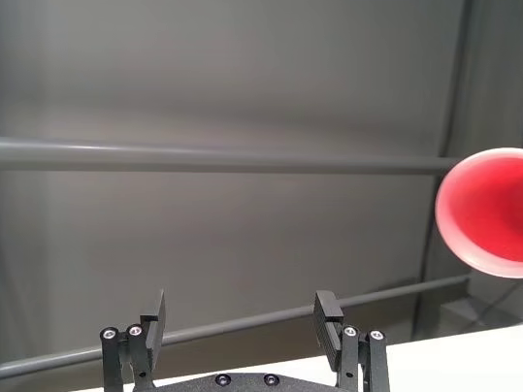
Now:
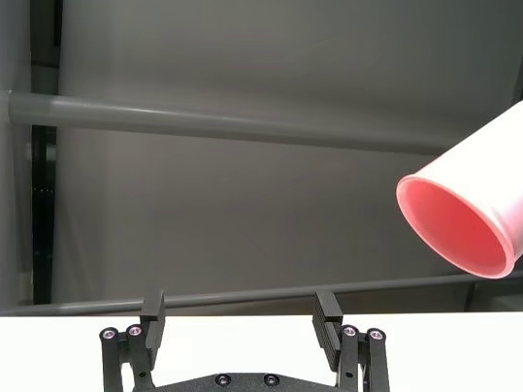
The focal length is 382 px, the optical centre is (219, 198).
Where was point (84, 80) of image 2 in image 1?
[16, 111]
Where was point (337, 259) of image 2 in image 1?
[293, 279]
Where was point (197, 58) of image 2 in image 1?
[140, 85]
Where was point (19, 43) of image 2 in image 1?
out of view
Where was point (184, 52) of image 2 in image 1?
[126, 79]
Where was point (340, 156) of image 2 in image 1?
[290, 177]
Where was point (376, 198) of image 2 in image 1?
[328, 216]
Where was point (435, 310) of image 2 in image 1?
[388, 319]
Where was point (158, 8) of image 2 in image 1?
[95, 33]
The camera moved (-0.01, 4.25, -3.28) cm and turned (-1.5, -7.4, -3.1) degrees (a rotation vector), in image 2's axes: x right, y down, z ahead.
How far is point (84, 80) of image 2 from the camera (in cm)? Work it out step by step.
In image 1: (16, 111)
Lens distortion: small
With the camera's turn undone = (16, 111) rotated by (1.5, 7.4, 3.1) degrees = (79, 97)
Disparity in y = 97 - 80 = 17 px
Pixels from centre = 97 - 198 = -101 px
Depth = (focal length · move down - pixels from centre · move ahead) / disparity = (382 · 4.25 - (-101) · (-3.28)) / 17 = (1623.5 - 331.28) / 17 = 1292.22 / 17 = 76.0 cm
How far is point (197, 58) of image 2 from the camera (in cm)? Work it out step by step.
In image 1: (140, 85)
Lens distortion: small
With the camera's turn undone = (140, 85) rotated by (1.5, 7.4, 3.1) degrees = (196, 73)
Disparity in y = 73 - 58 = 15 px
Pixels from centre = 73 - 198 = -125 px
Depth = (focal length · move down - pixels from centre · move ahead) / disparity = (382 · 4.25 - (-125) · (-3.28)) / 15 = (1623.5 - 410) / 15 = 1213.5 / 15 = 80.9 cm
